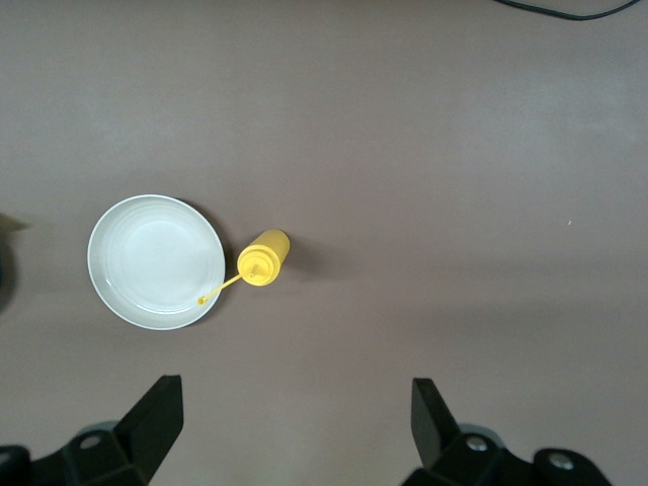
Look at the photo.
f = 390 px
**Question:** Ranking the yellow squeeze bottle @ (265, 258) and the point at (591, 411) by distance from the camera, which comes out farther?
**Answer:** point at (591, 411)

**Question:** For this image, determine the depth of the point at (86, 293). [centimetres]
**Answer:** 59.4

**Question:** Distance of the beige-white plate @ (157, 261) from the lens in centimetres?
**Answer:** 57.8

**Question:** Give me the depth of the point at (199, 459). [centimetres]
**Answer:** 63.9

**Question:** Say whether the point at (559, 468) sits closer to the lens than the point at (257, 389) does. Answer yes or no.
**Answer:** yes

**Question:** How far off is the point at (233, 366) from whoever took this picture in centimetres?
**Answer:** 61.0

